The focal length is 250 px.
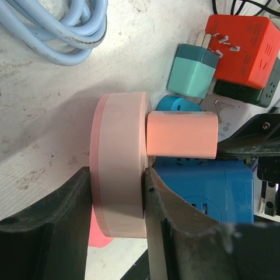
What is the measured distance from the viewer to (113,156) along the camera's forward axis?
0.13 meters

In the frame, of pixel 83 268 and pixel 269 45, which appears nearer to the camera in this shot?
pixel 83 268

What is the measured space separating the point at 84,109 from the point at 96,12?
0.216 feet

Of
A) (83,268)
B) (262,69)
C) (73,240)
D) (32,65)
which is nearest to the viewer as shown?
(73,240)

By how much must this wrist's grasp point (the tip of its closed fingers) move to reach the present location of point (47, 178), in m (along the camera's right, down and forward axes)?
(-0.055, 0.009, 0.034)

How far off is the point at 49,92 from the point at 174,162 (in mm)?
95

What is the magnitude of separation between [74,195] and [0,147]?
0.08 metres

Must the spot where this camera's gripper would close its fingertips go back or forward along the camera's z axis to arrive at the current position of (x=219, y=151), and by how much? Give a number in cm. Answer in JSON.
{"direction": "forward", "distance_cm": 2.6}

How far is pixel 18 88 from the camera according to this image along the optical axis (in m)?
0.14

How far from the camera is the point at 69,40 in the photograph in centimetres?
13.4

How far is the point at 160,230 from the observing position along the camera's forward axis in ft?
0.23

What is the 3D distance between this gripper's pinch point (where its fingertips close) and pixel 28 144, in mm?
63

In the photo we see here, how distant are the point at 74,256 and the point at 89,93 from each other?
11.8 centimetres

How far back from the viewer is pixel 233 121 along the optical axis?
279 millimetres

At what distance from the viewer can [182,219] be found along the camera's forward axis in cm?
7.4

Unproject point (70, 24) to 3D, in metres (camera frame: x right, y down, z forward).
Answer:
(-0.040, -0.067, 0.144)

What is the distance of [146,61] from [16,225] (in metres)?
0.18

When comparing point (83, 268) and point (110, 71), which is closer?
point (83, 268)

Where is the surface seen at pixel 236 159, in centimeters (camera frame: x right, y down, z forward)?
(6.5, 1.3, 17.5)

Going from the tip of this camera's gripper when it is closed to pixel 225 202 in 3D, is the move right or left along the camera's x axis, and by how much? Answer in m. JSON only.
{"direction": "right", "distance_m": 0.065}

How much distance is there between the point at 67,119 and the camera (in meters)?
0.18

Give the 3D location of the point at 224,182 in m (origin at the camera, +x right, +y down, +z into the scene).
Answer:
(0.052, 0.026, 0.157)

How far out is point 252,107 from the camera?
29.8 centimetres

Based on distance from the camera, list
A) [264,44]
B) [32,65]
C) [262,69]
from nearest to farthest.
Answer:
[32,65] < [264,44] < [262,69]

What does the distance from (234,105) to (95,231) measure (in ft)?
0.66

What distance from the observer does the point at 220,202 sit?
157 mm

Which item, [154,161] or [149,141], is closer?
[149,141]
